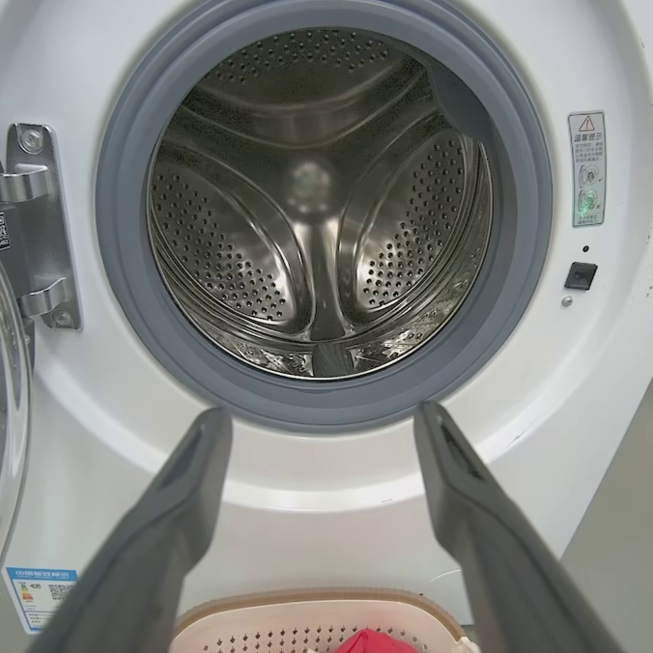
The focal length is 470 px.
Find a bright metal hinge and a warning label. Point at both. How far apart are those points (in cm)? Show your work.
Bright metal hinge: at (13, 197), depth ≈ 27.7 cm
Warning label: at (588, 141), depth ≈ 33.0 cm
Difference across the image ≈ 37.8 cm
Depth difference = 33.0 - 27.7 = 5.3 cm
Total distance = sqrt(difference across the image^2 + depth difference^2) = sqrt(37.8^2 + 5.3^2) = 38.2 cm
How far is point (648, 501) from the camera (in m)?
0.819
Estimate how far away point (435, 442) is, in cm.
8.5
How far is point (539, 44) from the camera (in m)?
0.297
